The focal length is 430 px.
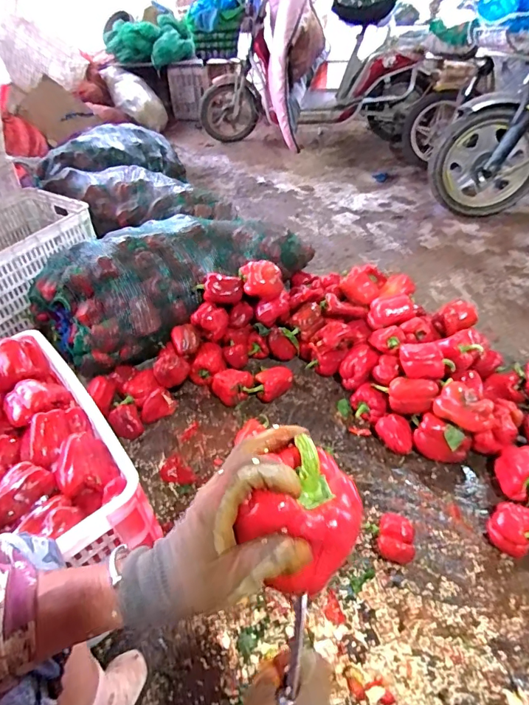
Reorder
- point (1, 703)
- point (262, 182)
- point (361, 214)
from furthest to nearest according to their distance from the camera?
point (262, 182) → point (361, 214) → point (1, 703)

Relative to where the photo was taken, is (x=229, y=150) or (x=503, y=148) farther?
(x=229, y=150)

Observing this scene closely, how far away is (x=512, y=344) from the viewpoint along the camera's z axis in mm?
1234

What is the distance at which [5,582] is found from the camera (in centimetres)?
33.0

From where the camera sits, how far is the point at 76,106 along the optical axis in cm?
232.1

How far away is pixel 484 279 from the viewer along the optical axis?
1.437 metres

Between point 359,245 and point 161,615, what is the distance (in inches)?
57.90

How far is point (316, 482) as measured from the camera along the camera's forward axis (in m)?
0.332

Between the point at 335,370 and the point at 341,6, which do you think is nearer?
the point at 335,370

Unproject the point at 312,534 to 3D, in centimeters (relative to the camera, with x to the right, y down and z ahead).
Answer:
(3.2, 12.4, 30.7)

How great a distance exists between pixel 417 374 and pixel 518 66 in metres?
1.280

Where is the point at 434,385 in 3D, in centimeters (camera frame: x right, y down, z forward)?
(36.9, 6.9, 96.5)

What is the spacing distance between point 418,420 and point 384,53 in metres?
1.919

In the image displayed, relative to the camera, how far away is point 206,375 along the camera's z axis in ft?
3.603

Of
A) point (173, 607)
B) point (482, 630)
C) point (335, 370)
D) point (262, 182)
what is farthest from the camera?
point (262, 182)

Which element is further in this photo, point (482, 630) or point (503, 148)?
point (503, 148)

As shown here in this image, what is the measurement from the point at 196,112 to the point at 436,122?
1373 millimetres

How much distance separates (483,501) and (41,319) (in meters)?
1.160

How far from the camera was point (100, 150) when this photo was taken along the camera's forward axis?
5.908 ft

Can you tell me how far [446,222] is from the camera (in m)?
1.689

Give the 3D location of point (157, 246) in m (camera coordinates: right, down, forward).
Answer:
(-0.291, -0.288, 1.152)

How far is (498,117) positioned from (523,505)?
1.336 metres

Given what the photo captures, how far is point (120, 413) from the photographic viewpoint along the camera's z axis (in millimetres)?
1035
